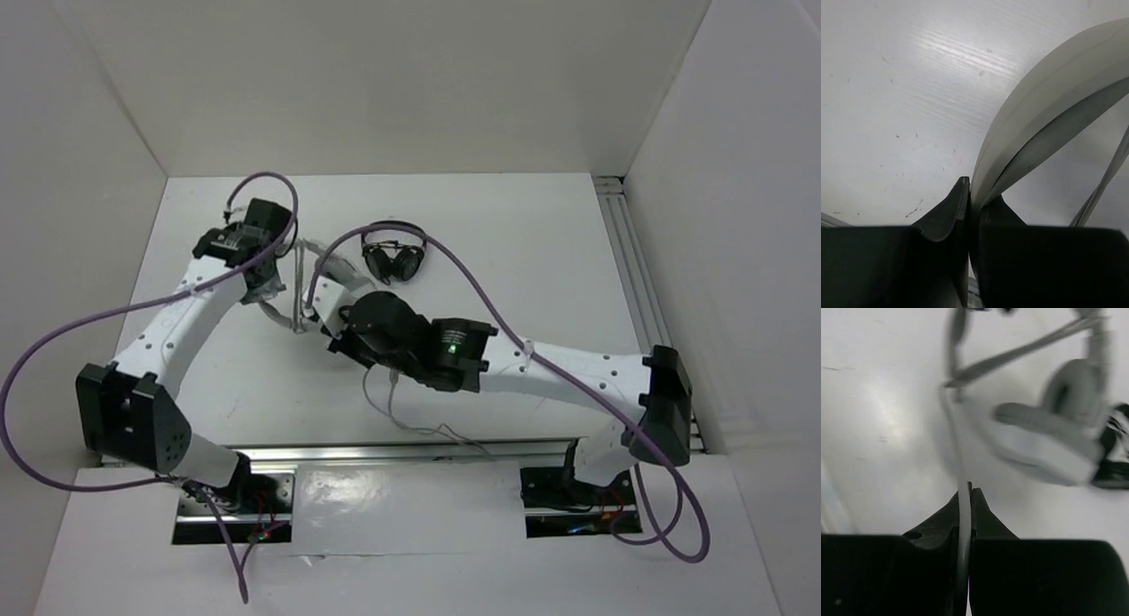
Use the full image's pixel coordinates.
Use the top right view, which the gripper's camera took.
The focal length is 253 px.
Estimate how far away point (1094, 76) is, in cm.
8.1
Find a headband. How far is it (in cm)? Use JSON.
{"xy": [1073, 70], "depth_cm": 8.5}
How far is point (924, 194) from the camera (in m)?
0.34
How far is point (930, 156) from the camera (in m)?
0.32
